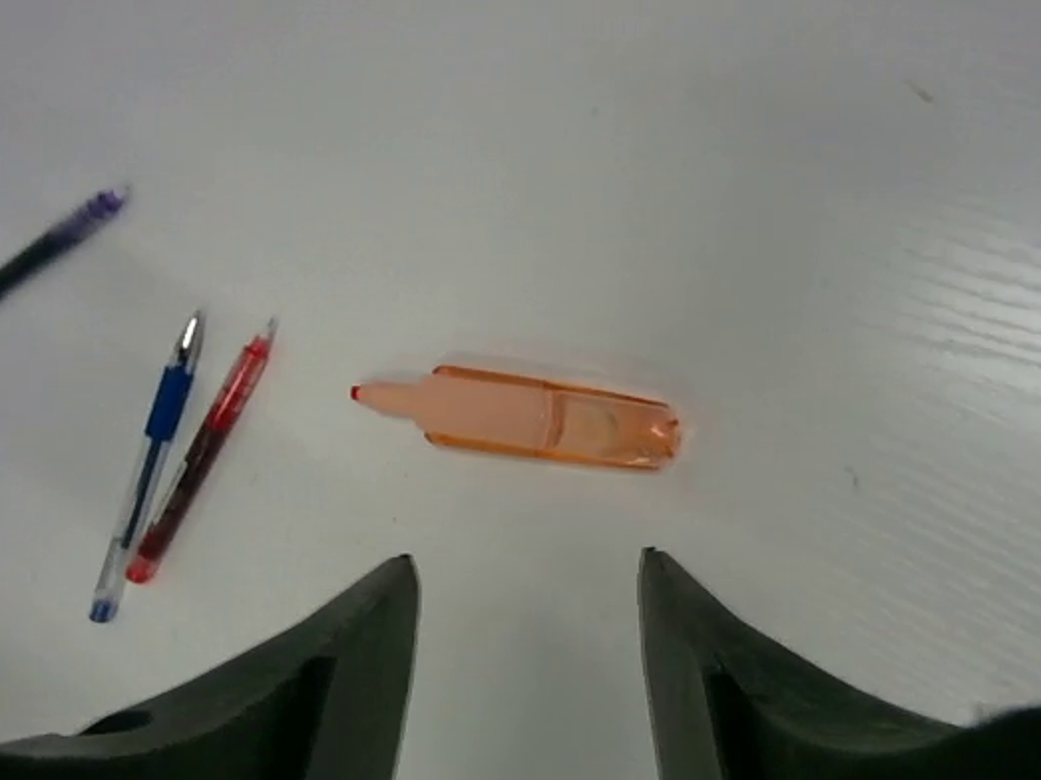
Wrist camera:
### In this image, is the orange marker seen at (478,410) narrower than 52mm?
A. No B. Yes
B

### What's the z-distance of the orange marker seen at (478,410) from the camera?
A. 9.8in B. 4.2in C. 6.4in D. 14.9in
A

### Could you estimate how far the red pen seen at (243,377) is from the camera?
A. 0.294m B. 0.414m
A

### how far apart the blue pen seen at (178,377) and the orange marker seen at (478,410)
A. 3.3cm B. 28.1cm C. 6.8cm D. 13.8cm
D

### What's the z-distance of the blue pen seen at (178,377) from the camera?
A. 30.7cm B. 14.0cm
A

